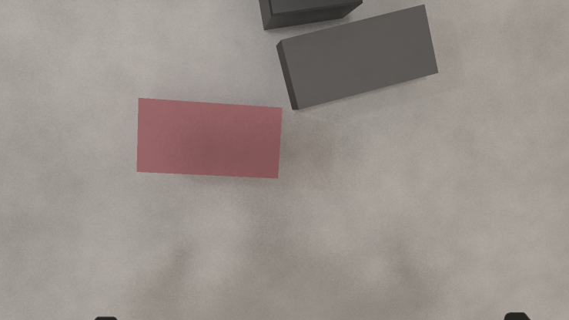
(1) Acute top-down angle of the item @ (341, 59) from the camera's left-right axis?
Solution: 15 degrees
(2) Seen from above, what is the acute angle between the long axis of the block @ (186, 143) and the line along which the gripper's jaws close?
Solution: 4 degrees
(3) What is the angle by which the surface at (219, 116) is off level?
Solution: 0 degrees
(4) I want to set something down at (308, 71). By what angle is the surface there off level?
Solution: 0 degrees
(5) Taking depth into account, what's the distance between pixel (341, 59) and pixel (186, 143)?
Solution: 8 cm
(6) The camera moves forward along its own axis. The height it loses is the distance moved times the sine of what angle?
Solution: 81 degrees
